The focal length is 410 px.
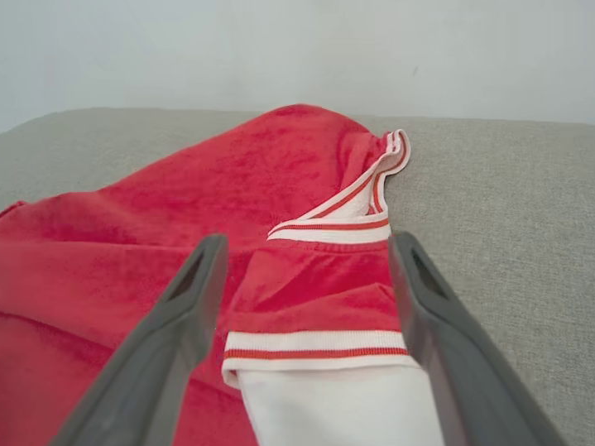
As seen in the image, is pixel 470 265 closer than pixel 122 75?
Yes

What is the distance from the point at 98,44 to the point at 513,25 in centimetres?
67.6

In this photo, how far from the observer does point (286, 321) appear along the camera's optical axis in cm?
18.7

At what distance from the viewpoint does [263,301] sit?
195 millimetres

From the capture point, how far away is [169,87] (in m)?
0.732

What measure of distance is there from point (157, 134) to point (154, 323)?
0.420m

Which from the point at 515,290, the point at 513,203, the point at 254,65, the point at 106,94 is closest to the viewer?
the point at 515,290

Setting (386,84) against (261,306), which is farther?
(386,84)

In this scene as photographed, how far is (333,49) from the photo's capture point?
1.887 ft

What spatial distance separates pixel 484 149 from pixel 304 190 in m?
0.170

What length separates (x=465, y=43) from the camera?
1.643ft

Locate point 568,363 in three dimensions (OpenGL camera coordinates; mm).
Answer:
(130, -67, -181)

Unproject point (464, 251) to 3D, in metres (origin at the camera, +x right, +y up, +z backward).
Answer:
(0.105, -0.017, -0.246)

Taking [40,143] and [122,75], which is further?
[122,75]

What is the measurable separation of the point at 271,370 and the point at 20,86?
0.992 metres

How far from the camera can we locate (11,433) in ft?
0.662

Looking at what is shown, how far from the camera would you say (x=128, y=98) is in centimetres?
78.8

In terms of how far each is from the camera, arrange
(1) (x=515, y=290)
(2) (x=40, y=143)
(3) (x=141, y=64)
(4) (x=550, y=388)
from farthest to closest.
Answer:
(3) (x=141, y=64) > (2) (x=40, y=143) > (1) (x=515, y=290) > (4) (x=550, y=388)

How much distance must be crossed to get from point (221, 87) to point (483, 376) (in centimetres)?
69.0

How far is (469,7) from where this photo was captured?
0.478 m

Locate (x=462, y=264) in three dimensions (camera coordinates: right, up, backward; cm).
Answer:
(10.0, -2.5, -23.8)

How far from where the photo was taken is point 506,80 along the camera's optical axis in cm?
50.4

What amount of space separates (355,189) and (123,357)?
212 mm
